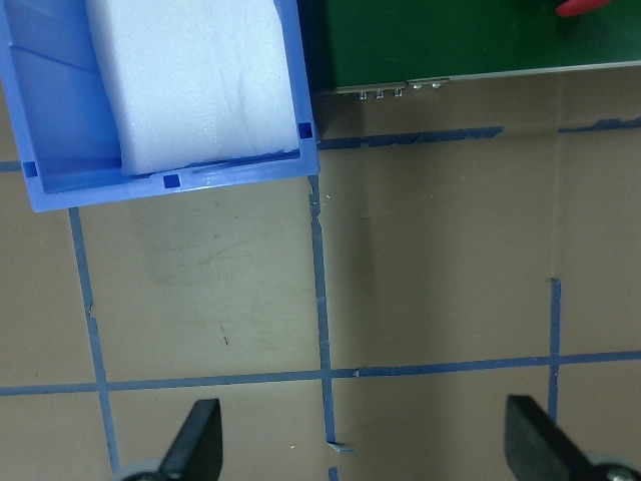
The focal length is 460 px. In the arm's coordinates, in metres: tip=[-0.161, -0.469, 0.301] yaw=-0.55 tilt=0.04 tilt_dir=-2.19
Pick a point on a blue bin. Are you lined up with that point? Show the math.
Blue bin: at (63, 122)
Spot straight below the gripper: (338, 252)
Error right in the picture ≈ -0.210 m
Error up in the picture ≈ 0.122 m
Picture right, in the arm's axes = (cos(yaw), sin(yaw)) = (cos(-0.55), sin(-0.55)) = (0.853, -0.523)
Picture up, in the arm's axes = (-sin(yaw), cos(yaw)) = (0.523, 0.853)
Move = error right × picture right + error up × picture up = -0.210 × (0.853, -0.523) + 0.122 × (0.523, 0.853) = (-0.115, 0.214) m
New position = tip + move = (-0.161, -0.469) + (-0.115, 0.214) = (-0.276, -0.255) m
Distance to move = √((-0.115)² + 0.214²) = 0.243 m
Lined up (within 0.02 m)? 0.243 ≥ 0.02, so no
